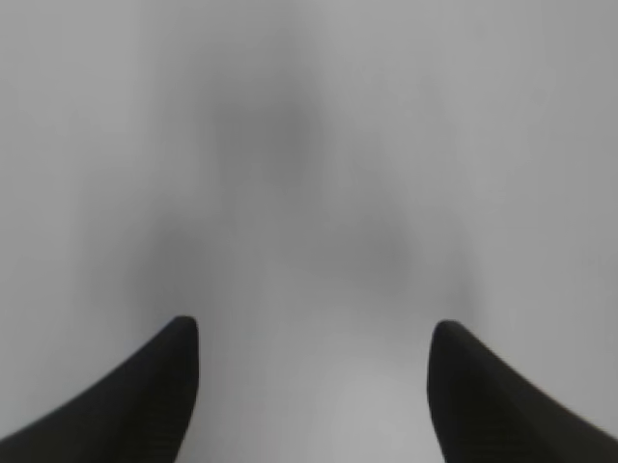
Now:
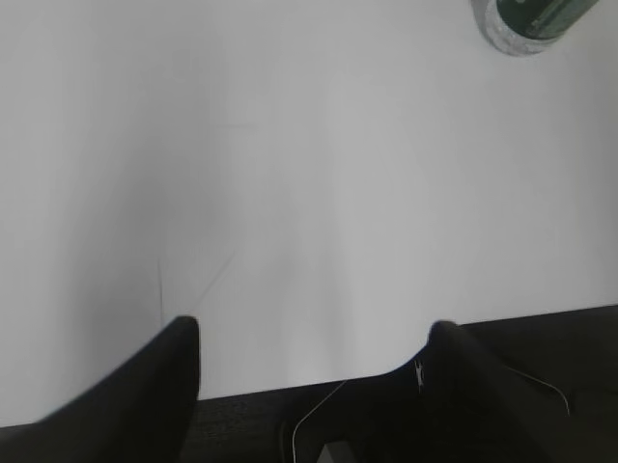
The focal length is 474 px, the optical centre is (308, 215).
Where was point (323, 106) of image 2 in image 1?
out of view
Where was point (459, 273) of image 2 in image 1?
out of view
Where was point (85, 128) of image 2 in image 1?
out of view
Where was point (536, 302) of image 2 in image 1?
out of view
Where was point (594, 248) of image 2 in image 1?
out of view
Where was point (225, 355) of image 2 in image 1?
out of view
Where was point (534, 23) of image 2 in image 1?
out of view
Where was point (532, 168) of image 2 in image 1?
out of view
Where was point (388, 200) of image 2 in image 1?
out of view
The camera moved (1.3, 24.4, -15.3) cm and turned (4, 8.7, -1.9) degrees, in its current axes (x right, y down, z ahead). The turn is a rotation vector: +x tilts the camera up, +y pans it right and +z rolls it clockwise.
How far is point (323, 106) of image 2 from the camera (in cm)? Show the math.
Match in image 1: out of view, so can't triangulate
Depth by eye ≈ 33.8 cm
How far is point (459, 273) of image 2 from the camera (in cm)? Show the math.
Match in image 1: out of view, so can't triangulate
Depth by eye ≈ 32.0 cm
